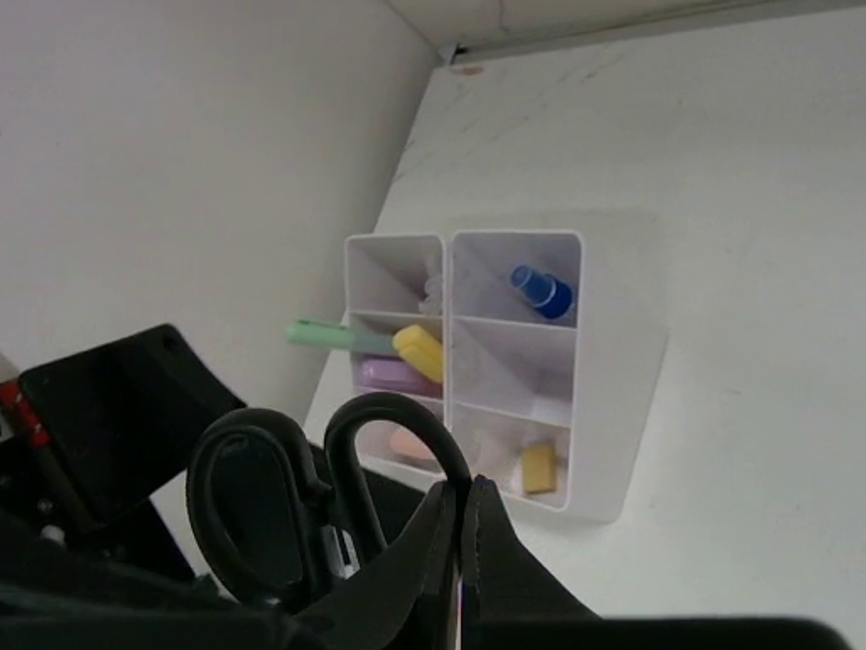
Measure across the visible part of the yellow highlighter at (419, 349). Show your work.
True size ≈ 4.0 cm
Edges: (400, 330), (443, 373)
Size in pixels = √((443 - 400)² + (373 - 330)²) = 61 px
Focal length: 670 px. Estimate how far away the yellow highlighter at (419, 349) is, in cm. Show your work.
Depth = focal length · true size / size in pixels = 670 · 4.0 / 61 = 43.9 cm
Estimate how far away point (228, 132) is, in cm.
58.2
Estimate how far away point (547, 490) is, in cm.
47.0
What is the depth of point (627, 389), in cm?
41.6
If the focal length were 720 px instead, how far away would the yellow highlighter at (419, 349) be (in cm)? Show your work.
Depth = focal length · true size / size in pixels = 720 · 4.0 / 61 = 47.2 cm
